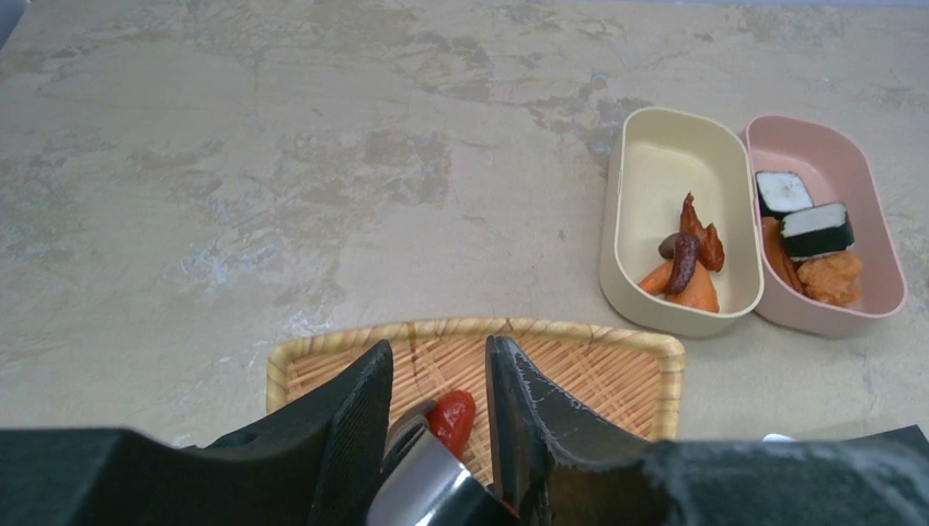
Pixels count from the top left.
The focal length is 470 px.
how far forward must the claw go to be level with the woven basket at pixel column 617, row 366
Answer in inches. Number only.
Answer:
2.1
Left/right offset of the woven basket at pixel column 617, row 366 with respect to the end effector in inches?
Answer:
right by 3.6
